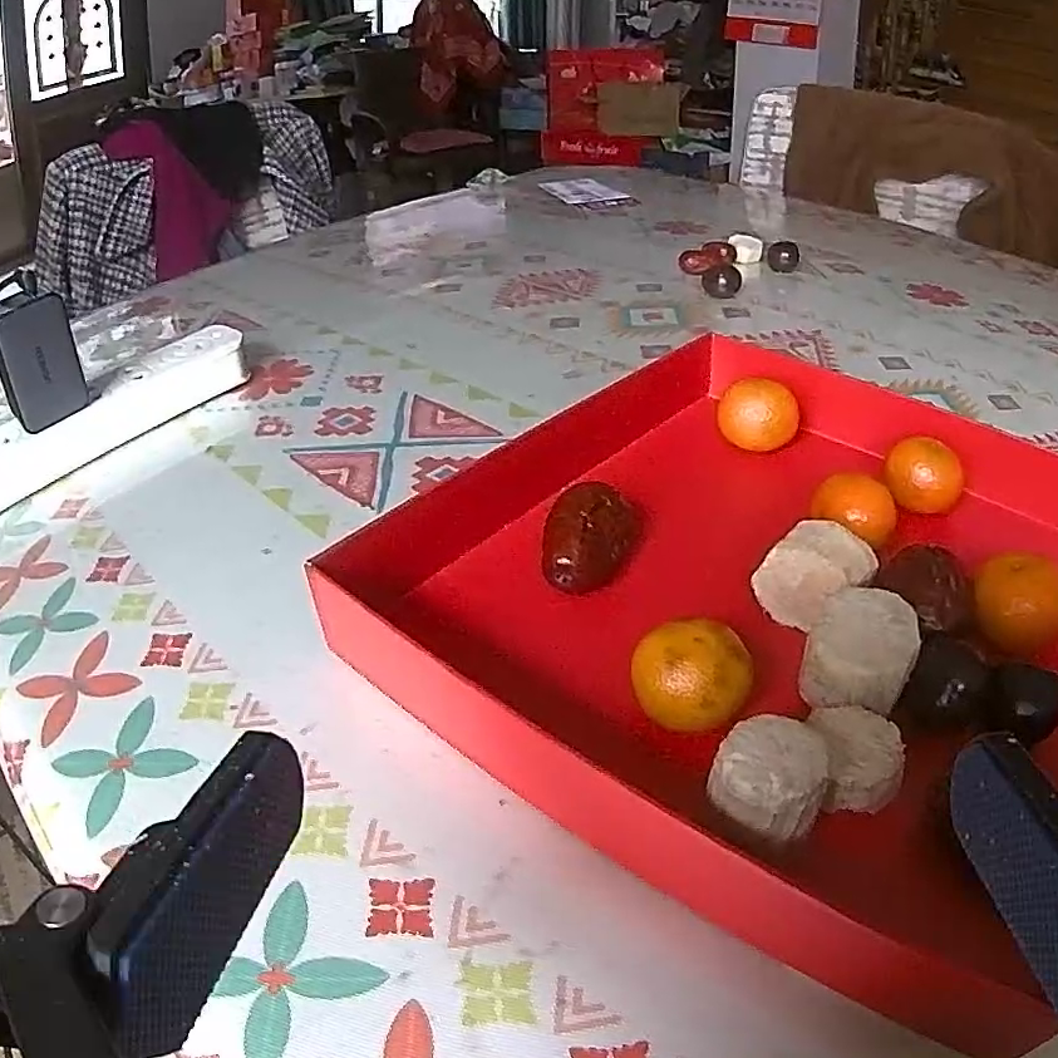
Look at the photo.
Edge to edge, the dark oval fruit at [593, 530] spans 3.1 centimeters.
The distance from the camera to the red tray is 25.6 centimeters.
